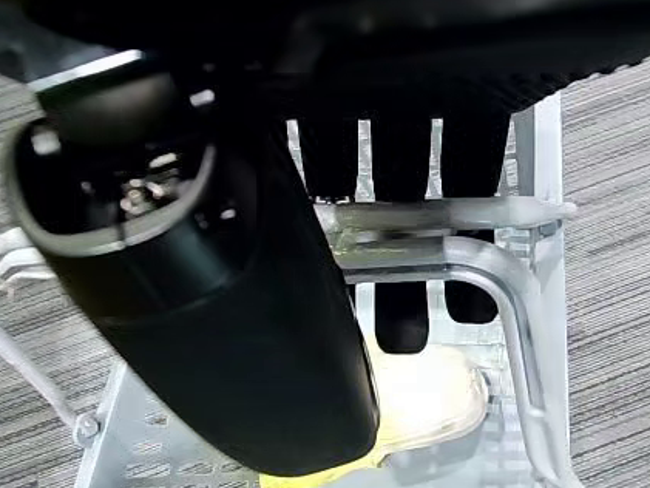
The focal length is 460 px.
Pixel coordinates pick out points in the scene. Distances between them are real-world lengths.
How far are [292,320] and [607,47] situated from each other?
0.048 meters

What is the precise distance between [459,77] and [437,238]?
4.9cm

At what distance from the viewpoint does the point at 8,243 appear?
14.9 centimetres

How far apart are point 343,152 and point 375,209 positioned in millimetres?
17

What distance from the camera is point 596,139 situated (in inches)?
27.87

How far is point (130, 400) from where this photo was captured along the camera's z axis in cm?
30.2

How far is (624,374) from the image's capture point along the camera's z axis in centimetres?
54.2

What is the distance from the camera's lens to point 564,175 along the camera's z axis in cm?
69.0

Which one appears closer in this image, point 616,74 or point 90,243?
point 90,243

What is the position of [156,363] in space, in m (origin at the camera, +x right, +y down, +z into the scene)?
(-0.022, 0.016, 0.062)

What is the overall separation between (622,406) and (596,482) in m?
0.095

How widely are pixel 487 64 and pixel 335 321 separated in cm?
4.0

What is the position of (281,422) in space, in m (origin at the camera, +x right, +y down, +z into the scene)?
(-0.007, 0.029, 0.076)

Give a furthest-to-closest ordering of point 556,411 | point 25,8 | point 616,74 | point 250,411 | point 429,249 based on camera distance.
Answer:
point 616,74
point 556,411
point 429,249
point 250,411
point 25,8

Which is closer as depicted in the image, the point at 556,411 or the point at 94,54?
the point at 94,54

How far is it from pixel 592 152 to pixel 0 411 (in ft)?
3.143

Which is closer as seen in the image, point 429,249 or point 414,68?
point 414,68

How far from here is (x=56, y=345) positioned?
0.739m

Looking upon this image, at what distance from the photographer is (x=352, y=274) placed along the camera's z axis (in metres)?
0.099

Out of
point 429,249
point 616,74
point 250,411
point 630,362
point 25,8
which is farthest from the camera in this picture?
point 616,74

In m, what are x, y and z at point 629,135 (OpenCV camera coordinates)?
(0.475, -0.171, 0.699)

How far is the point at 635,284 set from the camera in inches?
23.23

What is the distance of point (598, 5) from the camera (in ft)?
0.137
